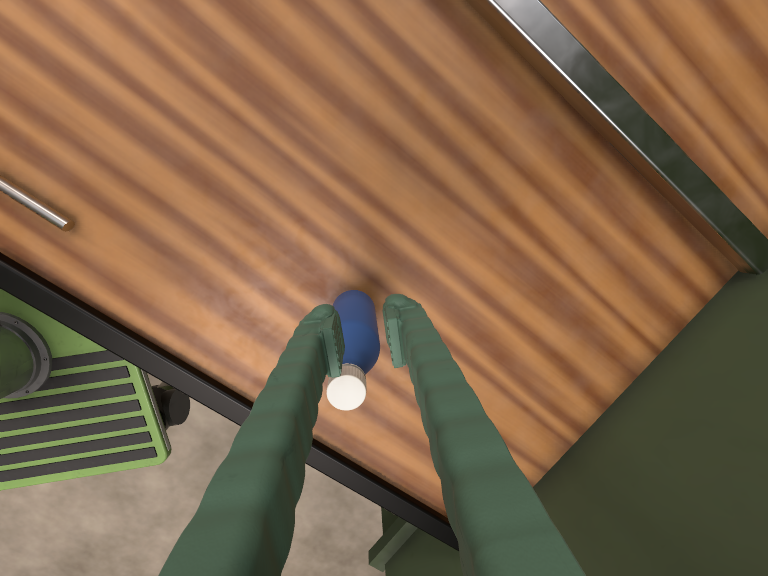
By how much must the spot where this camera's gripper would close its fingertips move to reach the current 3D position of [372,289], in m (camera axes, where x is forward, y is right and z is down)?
(0.223, -0.002, -0.027)

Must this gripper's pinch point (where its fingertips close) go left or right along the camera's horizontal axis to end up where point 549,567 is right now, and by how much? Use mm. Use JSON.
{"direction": "right", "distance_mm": 43}

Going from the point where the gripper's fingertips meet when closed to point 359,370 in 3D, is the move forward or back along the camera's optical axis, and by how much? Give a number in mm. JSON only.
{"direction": "forward", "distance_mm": 25}

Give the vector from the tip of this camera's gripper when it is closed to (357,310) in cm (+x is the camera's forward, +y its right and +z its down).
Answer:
(12.3, -1.4, -0.5)

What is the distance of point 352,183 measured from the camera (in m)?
0.422

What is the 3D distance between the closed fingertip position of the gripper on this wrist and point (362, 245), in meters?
0.226

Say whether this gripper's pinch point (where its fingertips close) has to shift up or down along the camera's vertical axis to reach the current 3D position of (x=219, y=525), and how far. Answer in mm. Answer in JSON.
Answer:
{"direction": "down", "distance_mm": 25}

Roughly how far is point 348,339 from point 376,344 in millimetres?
34

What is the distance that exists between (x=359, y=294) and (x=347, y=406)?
198 millimetres

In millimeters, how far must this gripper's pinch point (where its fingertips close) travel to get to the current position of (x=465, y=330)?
281

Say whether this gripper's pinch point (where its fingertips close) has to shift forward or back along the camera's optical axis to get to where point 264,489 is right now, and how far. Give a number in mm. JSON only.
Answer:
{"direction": "back", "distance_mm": 147}

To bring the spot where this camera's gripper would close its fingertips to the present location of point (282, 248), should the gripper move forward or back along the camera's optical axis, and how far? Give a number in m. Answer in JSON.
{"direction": "forward", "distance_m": 0.202}

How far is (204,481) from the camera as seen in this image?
138.9 cm

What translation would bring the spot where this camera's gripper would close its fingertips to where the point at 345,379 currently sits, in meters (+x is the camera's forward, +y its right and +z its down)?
(0.010, -0.014, 0.039)

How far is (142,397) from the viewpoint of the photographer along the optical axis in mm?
745

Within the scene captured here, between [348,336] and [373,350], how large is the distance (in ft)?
0.092

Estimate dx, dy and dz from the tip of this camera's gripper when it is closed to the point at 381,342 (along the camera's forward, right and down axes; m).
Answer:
(0.241, 0.011, 0.050)

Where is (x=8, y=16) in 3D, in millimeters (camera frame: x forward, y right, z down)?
(360, -414, -299)

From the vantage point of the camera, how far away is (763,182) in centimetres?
45.7

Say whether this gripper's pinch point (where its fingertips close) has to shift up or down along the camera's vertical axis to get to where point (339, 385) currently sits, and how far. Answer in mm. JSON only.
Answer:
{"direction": "down", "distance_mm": 43}
